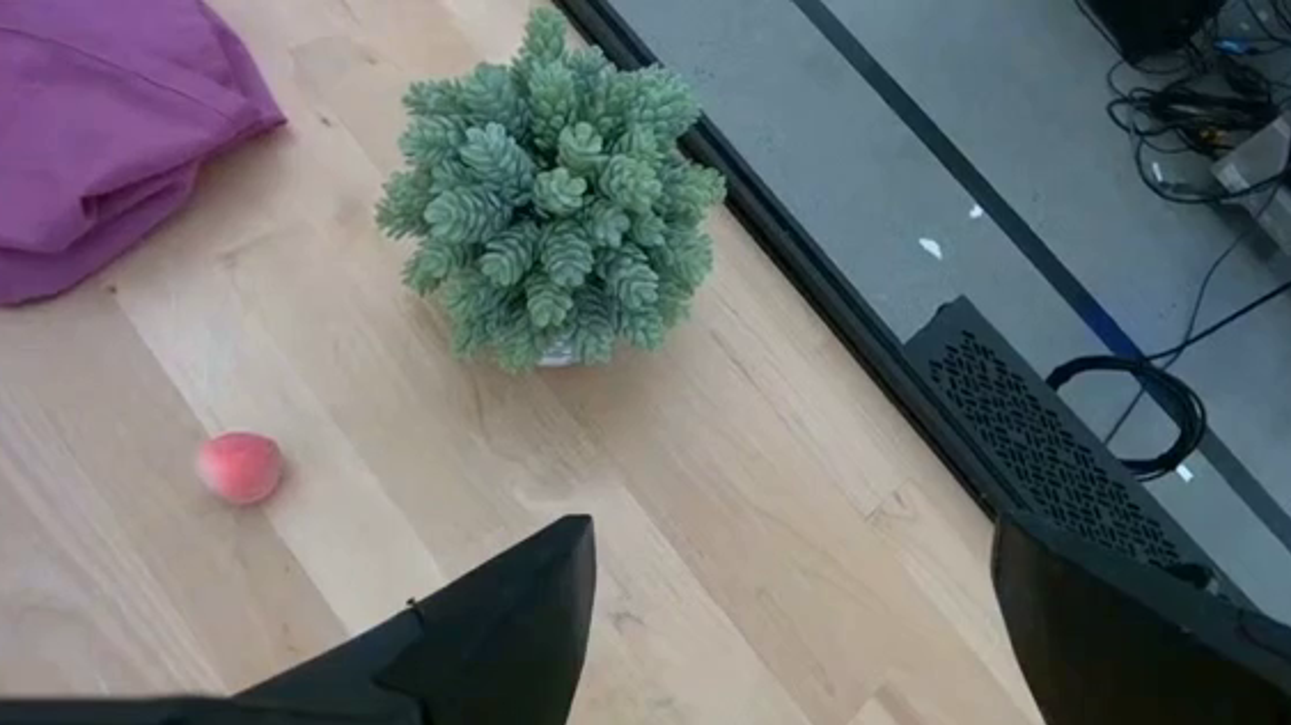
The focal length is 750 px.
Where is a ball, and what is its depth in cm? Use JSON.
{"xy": [241, 462], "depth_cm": 33.0}
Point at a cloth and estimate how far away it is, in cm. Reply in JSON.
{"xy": [124, 83], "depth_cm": 36.5}
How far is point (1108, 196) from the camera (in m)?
1.795
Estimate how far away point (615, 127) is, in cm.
31.9
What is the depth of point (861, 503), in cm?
43.0
